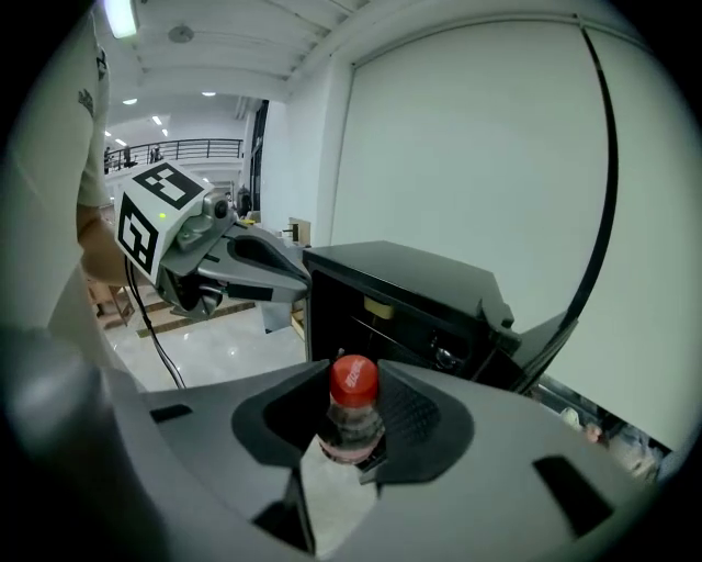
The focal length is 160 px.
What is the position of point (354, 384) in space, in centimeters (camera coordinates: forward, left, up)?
(9.7, -0.1, -6.6)

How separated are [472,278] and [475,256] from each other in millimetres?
583

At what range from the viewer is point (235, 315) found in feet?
5.574

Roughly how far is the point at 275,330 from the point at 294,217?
1.296 meters

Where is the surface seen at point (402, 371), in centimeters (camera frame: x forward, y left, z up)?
(8.7, -2.8, -5.2)

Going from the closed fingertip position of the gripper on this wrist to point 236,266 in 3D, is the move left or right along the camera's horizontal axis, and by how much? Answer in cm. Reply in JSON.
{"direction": "left", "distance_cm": 10.0}

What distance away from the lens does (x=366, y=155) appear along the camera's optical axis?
110.5 cm

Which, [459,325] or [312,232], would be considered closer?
[459,325]

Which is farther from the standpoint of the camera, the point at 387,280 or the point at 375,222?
the point at 375,222

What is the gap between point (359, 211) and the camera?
1.298m

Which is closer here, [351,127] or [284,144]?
[351,127]

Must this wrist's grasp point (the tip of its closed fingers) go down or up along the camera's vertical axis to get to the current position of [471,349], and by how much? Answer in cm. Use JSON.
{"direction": "down", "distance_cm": 3.6}

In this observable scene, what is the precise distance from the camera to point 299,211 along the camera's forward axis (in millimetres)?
1703

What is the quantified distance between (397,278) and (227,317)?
2.097 m

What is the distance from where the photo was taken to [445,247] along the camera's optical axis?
2.812ft

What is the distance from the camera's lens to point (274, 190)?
2.292 meters

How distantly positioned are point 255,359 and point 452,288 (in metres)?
1.552

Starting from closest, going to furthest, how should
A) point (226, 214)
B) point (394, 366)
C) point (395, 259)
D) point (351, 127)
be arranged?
1. point (394, 366)
2. point (226, 214)
3. point (395, 259)
4. point (351, 127)

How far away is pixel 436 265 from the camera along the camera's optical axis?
378mm

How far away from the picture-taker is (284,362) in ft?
4.127

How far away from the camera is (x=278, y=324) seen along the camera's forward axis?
1.579 meters

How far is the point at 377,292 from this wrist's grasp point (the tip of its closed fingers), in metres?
0.163

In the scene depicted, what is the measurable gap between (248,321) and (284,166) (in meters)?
2.008

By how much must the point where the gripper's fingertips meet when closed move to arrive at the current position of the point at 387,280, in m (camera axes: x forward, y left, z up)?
(0.145, -0.060, 0.054)

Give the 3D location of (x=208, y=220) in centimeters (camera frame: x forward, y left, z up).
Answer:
(13.3, 14.8, 6.3)

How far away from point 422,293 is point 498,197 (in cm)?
81.6

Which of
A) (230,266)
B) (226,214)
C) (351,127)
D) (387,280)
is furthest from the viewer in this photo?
(351,127)
